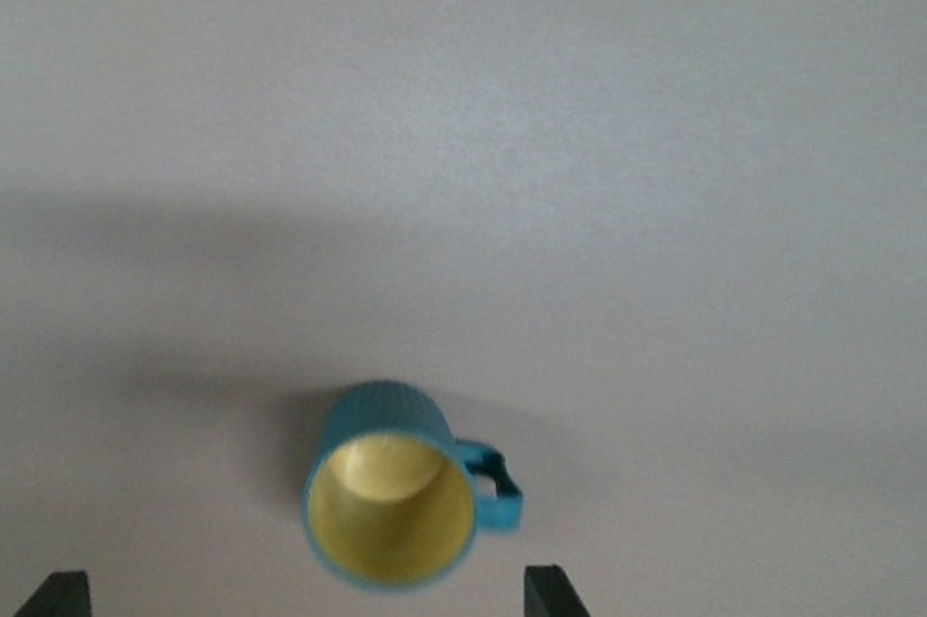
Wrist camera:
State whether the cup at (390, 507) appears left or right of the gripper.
right
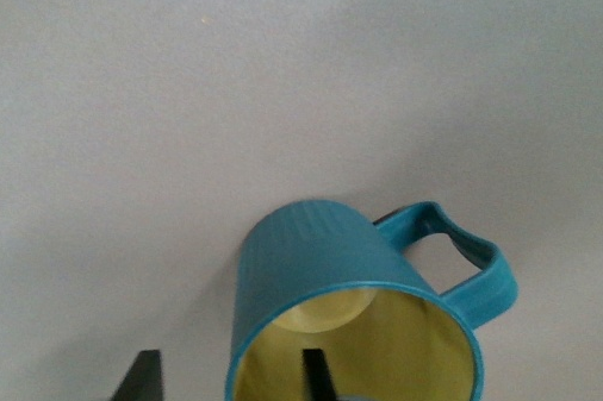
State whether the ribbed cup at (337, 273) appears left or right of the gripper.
right
